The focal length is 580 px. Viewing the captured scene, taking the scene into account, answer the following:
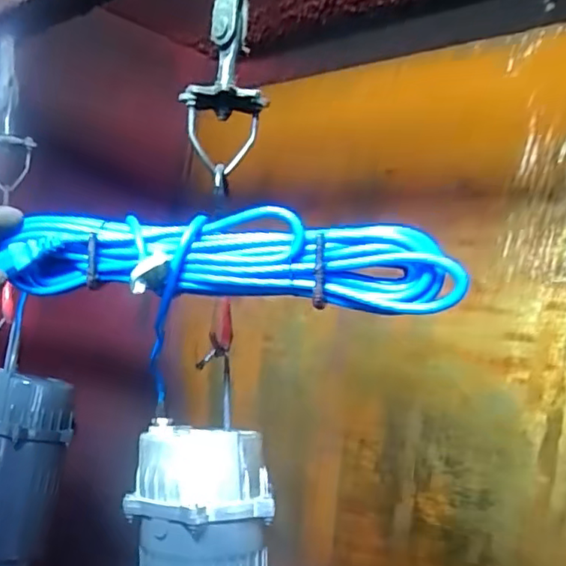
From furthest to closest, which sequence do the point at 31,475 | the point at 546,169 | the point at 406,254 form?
the point at 546,169 > the point at 31,475 > the point at 406,254

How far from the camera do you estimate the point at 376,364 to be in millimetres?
1282

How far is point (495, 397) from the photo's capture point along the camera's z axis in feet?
3.767

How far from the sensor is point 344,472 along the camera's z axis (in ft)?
4.357

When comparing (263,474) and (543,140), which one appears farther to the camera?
(543,140)

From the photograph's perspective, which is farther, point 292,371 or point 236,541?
point 292,371

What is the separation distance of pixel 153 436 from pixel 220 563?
0.145 meters

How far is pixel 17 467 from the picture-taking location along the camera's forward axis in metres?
0.728

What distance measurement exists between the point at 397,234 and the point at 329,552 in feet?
3.830

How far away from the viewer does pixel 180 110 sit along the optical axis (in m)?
1.528

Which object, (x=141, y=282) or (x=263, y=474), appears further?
(x=263, y=474)

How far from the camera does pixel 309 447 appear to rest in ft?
4.504

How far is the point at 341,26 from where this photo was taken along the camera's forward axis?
4.979 ft

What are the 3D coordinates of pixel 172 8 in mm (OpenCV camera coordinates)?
(-284, -646, 1488)

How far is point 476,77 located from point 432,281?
0.894 meters

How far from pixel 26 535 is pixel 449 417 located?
32.59 inches

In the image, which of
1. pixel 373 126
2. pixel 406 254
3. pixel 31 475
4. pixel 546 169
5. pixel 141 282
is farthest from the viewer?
pixel 373 126

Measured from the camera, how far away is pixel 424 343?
1.240m

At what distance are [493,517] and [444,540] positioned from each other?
123 millimetres

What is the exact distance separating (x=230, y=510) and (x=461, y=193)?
0.869 meters

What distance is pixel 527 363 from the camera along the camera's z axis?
1.118m

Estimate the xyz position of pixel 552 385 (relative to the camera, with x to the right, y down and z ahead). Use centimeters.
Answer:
(45.7, 19.3, 109.4)

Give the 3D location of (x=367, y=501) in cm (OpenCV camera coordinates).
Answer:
(18.6, 50.6, 129.9)
